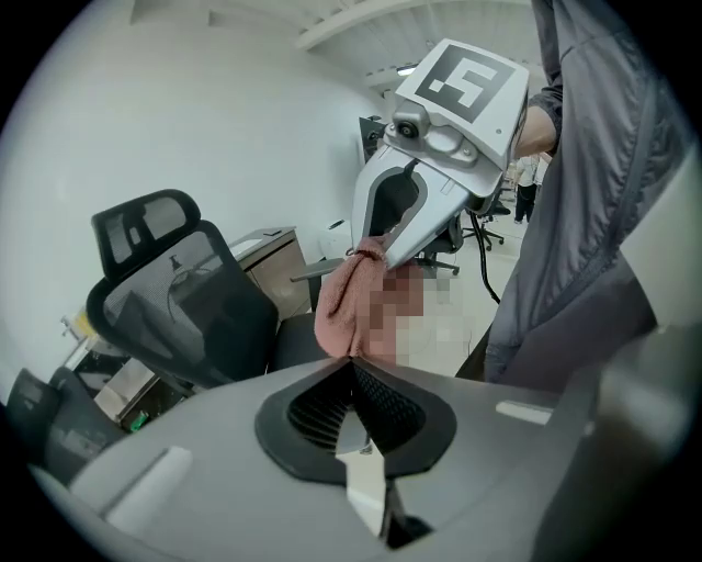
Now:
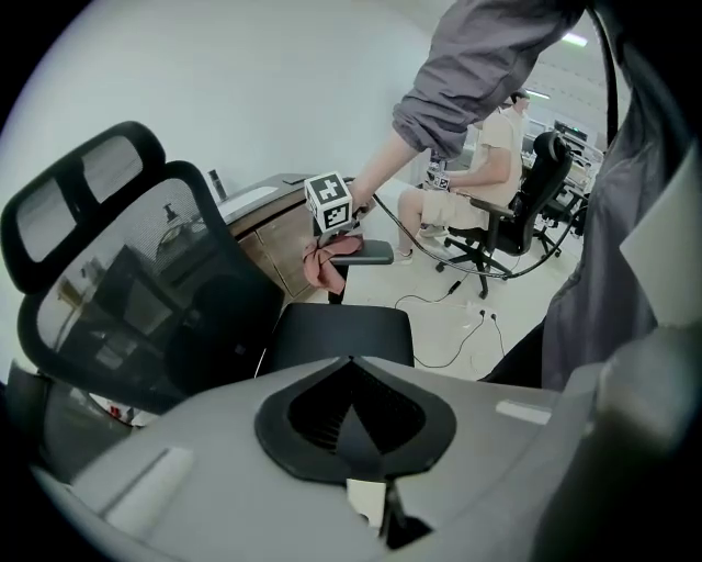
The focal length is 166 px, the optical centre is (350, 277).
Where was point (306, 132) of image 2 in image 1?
[273, 195]
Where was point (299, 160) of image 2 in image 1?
[271, 217]
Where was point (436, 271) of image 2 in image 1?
hidden
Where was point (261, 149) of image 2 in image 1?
[241, 212]
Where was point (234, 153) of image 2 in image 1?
[221, 215]
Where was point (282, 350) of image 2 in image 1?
[284, 348]
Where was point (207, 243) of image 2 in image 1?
[229, 272]
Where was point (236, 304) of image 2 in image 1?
[250, 312]
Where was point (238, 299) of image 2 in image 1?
[251, 309]
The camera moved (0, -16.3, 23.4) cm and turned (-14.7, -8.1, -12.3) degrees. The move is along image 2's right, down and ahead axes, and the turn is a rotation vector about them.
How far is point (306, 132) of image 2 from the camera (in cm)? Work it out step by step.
In image 1: (273, 195)
Lens distortion: too large to triangulate
Depth ≈ 87.3 cm
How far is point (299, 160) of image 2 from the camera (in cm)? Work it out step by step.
In image 1: (271, 217)
Lens distortion: too large to triangulate
Depth ≈ 96.0 cm
